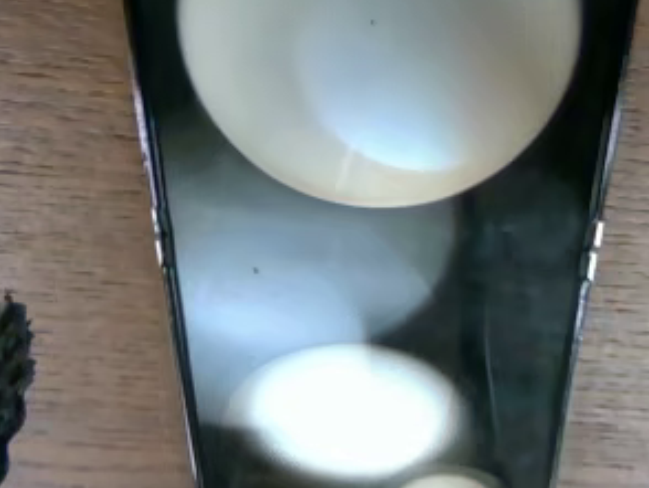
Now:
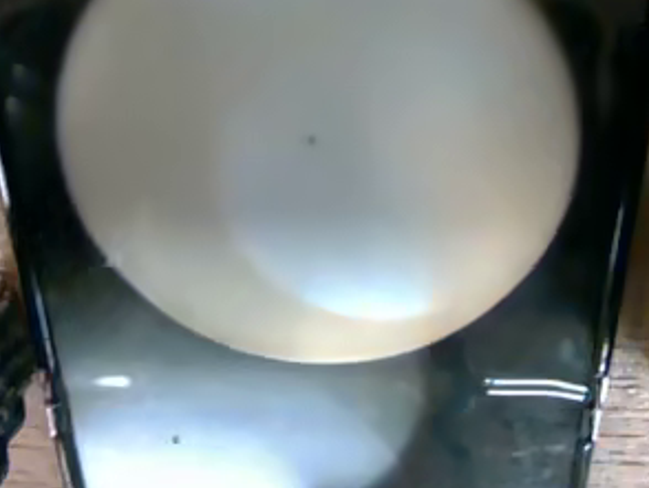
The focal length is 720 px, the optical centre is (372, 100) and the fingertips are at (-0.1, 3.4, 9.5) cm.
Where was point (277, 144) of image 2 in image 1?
[348, 23]
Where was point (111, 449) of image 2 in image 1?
[206, 276]
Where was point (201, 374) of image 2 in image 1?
[276, 214]
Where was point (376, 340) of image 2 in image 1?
[415, 188]
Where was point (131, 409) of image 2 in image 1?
[221, 243]
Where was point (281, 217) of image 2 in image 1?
[349, 82]
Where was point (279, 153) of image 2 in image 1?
[349, 30]
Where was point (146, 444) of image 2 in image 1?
[233, 274]
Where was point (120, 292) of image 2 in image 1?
[219, 145]
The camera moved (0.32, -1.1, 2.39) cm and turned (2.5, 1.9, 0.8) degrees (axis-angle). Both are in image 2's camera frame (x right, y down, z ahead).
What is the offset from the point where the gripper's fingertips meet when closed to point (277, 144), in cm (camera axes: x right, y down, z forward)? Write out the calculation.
In image 1: (348, 23)
Lens distortion: small
Without the rotation = (348, 23) rotated by (-2.5, -1.9, -0.8) degrees = (323, 55)
Shift in y = 55 - 144 = -89 px
Pixels from centre = 55 - 100 = -45 px
Depth = (focal length * move down - pixels from centre * move ahead) / shift = (720 * (-1.1) - (-45) * 2.39) / (-89) = (-792 - (-107.55)) / (-89) = -684.45 / (-89) = 7.7 cm
Right of the camera = (x - centre x) * depth / focal length = (277 - 372) * 7.7 / 720 = -1.0 cm
Down from the camera = (y - centre y) * depth / focal length = (144 - 100) * 7.7 / 720 = 0.5 cm
Offset = (right, down, depth) - fingertips = (-1.0, 0.5, 7.7) - (-0.1, 3.4, 9.5) = (-0.9, -2.9, -1.8) cm
Would the fingertips close on that exact spot? no
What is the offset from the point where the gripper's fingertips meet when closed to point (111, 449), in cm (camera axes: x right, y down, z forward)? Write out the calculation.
In image 1: (206, 276)
Lens distortion: small
Without the rotation = (206, 276) rotated by (-2.5, -1.9, -0.8) degrees = (181, 314)
Shift in y = 314 - 449 = -135 px
Pixels from centre = 314 - 100 = 214 px
Depth = (focal length * move down - pixels from centre * move ahead) / shift = (720 * (-1.1) - 214 * 2.39) / (-135) = (-792 - 511.46) / (-135) = -1303.46 / (-135) = 9.7 cm
Right of the camera = (x - centre x) * depth / focal length = (111 - 372) * 9.7 / 720 = -3.5 cm
Down from the camera = (y - centre y) * depth / focal length = (449 - 100) * 9.7 / 720 = 4.7 cm
Offset = (right, down, depth) - fingertips = (-3.5, 4.7, 9.7) - (-0.1, 3.4, 9.5) = (-3.4, 1.3, 0.2) cm
Would the fingertips close on that exact spot? maybe
